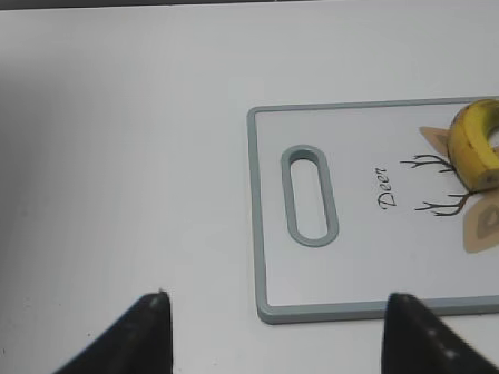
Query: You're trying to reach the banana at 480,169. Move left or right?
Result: Right
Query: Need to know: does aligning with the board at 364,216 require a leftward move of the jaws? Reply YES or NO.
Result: NO
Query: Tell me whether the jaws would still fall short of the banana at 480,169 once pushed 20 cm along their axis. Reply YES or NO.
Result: YES
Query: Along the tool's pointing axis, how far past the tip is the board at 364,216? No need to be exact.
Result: 30 cm
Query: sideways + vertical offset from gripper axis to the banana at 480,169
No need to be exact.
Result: 17 cm right and 7 cm down
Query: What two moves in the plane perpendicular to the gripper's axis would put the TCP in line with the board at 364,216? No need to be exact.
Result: 8 cm right and 10 cm down
